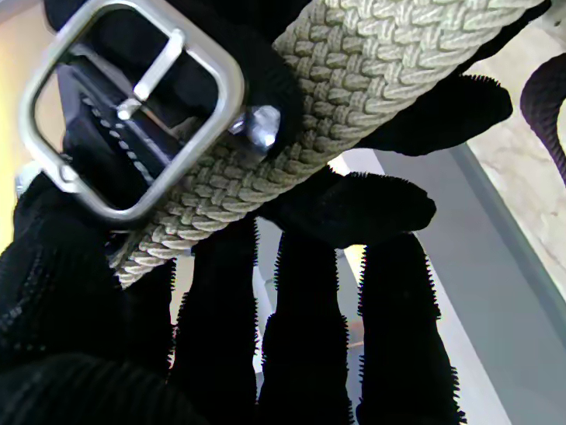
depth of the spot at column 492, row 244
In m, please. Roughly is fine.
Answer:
0.44 metres.
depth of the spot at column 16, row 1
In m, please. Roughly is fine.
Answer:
0.66 metres.
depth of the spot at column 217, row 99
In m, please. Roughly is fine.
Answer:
0.08 metres.
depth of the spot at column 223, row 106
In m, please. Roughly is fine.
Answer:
0.08 metres.
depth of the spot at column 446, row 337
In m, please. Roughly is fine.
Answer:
0.41 metres.
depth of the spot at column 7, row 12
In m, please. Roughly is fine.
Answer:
0.66 metres.
